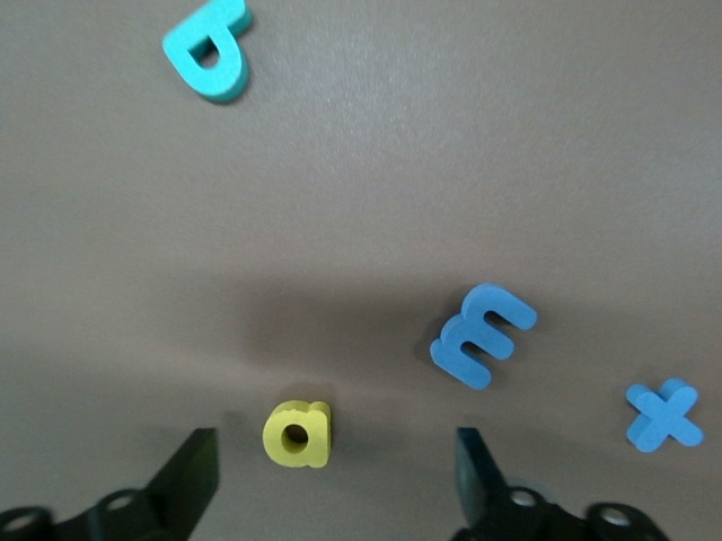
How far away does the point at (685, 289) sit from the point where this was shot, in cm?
16.2
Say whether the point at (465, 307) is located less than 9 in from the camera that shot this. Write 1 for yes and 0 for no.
1
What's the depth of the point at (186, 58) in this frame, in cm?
14.4
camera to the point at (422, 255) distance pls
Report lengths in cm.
16.2
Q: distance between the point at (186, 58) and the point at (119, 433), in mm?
144
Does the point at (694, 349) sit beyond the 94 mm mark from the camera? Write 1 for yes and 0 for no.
1
